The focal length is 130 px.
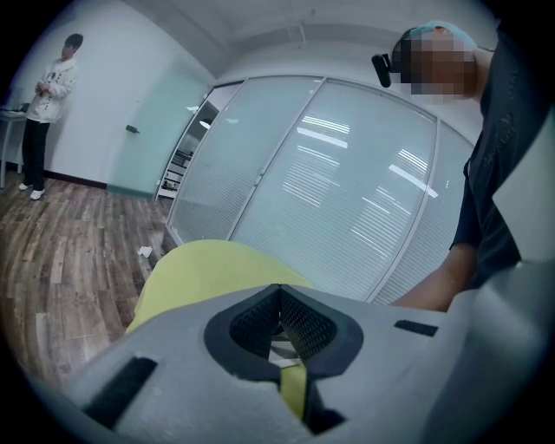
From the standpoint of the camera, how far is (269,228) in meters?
0.933

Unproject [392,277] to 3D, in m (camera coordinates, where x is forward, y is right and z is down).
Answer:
(0.606, 0.695, 0.344)

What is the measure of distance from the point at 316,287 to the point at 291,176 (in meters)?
0.776

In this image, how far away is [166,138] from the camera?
153.0 cm

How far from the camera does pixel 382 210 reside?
2.207 feet

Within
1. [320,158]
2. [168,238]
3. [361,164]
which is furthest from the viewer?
[168,238]

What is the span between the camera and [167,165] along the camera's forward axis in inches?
69.76

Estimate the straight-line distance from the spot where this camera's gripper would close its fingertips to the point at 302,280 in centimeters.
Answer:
73.0

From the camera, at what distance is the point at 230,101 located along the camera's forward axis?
1278 mm

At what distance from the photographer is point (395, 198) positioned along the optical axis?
64.5 centimetres

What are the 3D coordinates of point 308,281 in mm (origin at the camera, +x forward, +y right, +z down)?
(788, 198, 394)

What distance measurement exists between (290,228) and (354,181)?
521 millimetres

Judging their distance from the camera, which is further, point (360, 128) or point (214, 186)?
point (214, 186)

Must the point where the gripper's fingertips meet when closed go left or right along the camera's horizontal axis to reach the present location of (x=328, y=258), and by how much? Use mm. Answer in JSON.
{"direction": "right", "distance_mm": 309}

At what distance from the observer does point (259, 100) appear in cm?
109.8

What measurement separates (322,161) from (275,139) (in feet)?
1.451

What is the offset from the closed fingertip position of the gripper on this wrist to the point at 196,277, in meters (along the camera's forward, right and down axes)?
(0.259, -0.272, 0.132)

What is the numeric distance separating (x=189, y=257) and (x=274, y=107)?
137.7cm

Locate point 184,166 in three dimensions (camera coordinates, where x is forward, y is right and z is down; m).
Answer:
(2.157, -1.837, -1.073)

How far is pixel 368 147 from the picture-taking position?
0.718 m

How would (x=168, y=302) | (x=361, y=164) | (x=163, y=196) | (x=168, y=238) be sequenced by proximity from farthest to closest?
(x=163, y=196)
(x=168, y=238)
(x=361, y=164)
(x=168, y=302)

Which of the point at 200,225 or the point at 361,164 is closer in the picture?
the point at 361,164

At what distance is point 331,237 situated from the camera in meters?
0.777

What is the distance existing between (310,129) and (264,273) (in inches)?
41.41

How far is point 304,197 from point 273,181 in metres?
0.267

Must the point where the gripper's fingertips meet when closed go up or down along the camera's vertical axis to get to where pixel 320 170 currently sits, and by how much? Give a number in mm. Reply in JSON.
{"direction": "up", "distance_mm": 394}

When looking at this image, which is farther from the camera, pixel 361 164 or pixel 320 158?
pixel 320 158
